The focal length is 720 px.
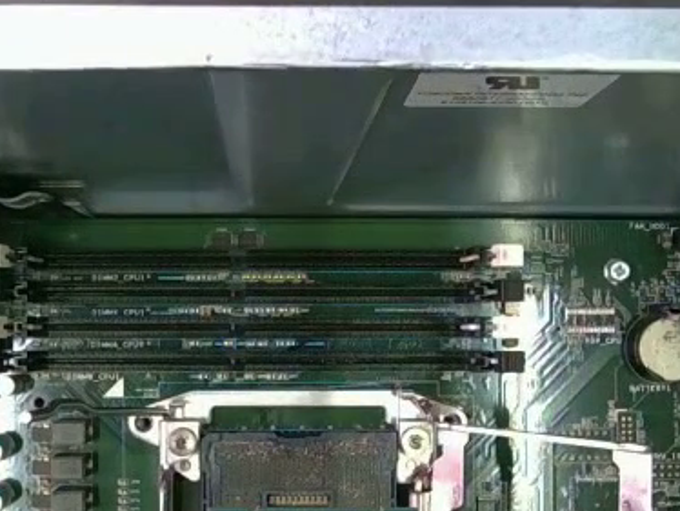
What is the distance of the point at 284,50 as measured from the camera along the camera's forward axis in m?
0.075

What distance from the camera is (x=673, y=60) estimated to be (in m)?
0.079

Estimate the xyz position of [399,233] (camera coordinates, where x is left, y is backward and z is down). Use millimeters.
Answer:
(-18, -225, -6)

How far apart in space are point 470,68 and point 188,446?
0.162 meters

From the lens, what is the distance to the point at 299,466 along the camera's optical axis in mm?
213

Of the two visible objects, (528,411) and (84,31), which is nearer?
(84,31)

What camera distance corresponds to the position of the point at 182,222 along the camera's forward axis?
221 millimetres

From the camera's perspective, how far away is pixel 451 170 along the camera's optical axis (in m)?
0.177

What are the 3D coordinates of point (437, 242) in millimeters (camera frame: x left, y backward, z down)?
(-29, -226, -4)

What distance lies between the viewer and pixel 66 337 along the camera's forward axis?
0.212 meters

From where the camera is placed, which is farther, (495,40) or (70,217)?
(70,217)

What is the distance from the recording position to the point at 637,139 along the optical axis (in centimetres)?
15.1

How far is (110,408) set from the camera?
0.697 feet

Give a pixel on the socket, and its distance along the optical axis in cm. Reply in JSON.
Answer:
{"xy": [299, 471], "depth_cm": 21.3}

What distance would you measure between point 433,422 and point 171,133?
122 millimetres

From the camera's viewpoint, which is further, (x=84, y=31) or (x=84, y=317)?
(x=84, y=317)

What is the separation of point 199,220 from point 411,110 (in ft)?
0.360
